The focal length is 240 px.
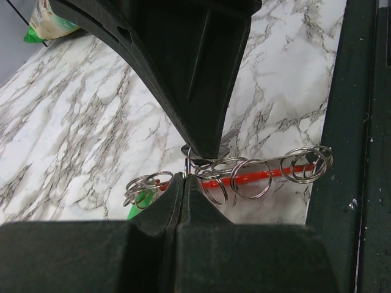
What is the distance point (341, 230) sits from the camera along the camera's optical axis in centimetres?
18.1

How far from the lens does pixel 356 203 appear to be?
0.188 m

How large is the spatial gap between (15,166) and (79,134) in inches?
4.60

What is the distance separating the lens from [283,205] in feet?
0.667

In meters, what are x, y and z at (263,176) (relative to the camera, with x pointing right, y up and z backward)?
(0.059, -0.024, -0.213)

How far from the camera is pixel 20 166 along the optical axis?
36.1 cm

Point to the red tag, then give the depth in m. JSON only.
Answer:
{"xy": [257, 176], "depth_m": 0.212}

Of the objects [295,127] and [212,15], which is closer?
[212,15]

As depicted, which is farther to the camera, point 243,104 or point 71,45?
point 71,45

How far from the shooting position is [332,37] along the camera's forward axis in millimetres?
298

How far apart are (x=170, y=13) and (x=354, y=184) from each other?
0.623 ft

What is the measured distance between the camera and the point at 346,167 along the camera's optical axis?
20.6 centimetres

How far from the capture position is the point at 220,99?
0.140m

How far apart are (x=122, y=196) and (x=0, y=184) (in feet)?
0.742

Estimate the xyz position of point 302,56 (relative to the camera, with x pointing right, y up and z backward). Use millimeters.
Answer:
(131, 115, -295)

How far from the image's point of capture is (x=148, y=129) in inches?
12.28

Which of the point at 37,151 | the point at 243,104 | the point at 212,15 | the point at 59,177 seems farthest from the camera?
the point at 37,151

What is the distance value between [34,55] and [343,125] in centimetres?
73.0
